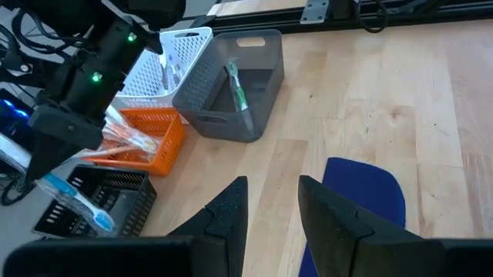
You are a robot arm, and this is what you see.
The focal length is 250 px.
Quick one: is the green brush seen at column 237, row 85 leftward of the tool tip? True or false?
true

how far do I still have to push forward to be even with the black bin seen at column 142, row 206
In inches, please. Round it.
Depth-wise, along the approach, the black bin seen at column 142, row 206 lies in front of the fingers by 8 in.

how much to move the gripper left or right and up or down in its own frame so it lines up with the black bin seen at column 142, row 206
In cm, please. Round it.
The sideways and vertical offset from the gripper's axis to the black bin seen at column 142, row 206 is 16 cm left and 15 cm down.

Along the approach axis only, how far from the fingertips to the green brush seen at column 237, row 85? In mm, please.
Depth-wise, along the approach, the green brush seen at column 237, row 85 lies in front of the fingers by 379 mm.

